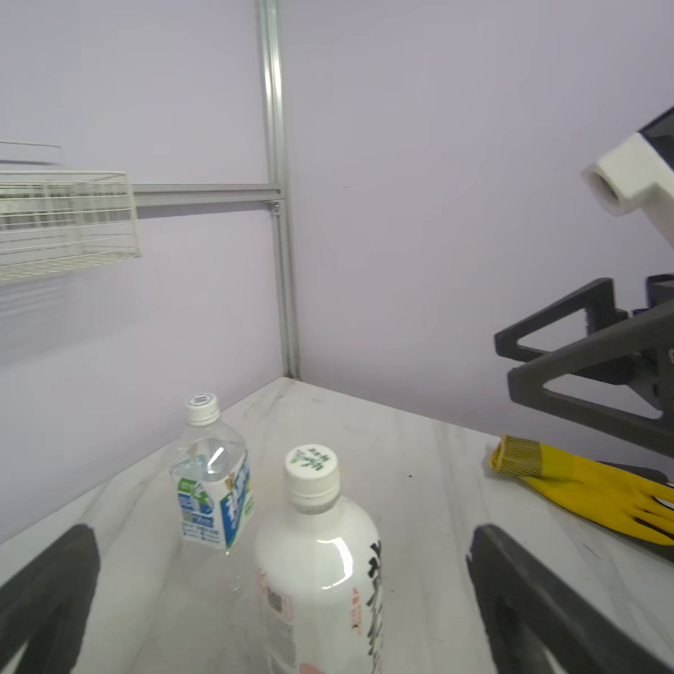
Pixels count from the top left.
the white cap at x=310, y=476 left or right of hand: right
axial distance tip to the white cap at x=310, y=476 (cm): 8.2
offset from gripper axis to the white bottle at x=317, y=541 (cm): 1.5 right, 9.5 down
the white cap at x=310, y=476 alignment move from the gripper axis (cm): 1.1 right, 6.4 down
